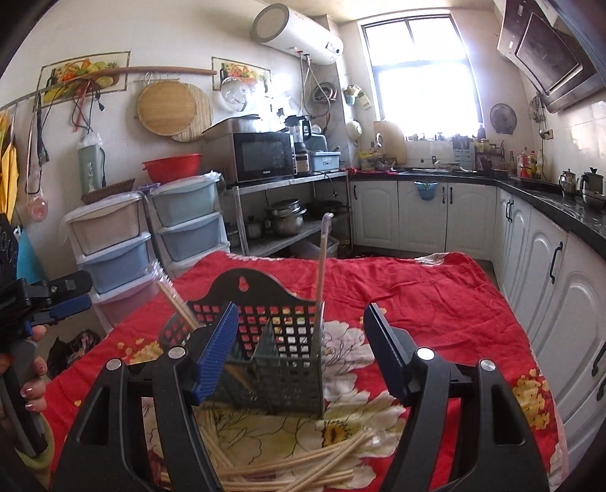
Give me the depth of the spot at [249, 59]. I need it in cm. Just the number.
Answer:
132.7
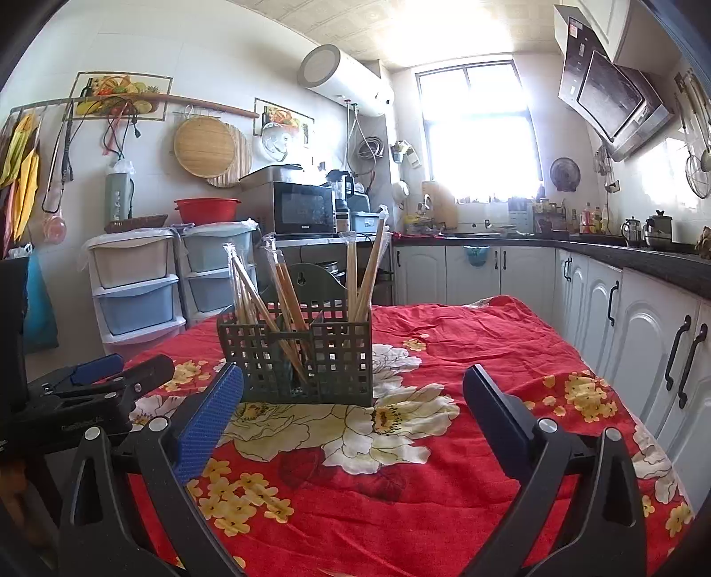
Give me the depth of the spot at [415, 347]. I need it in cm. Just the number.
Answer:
43.5
